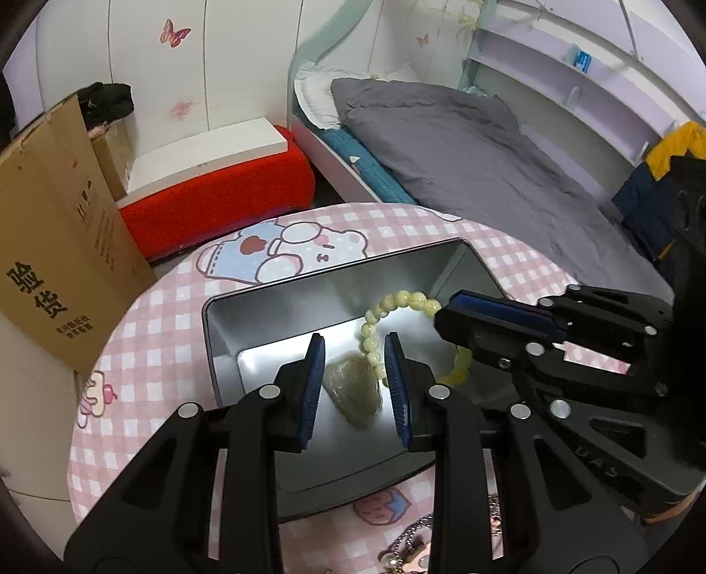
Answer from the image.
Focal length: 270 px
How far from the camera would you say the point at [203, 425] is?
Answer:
approximately 6.0 cm
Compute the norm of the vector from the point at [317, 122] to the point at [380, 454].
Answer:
approximately 106.2 cm
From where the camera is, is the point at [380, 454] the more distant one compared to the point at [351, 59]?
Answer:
nope
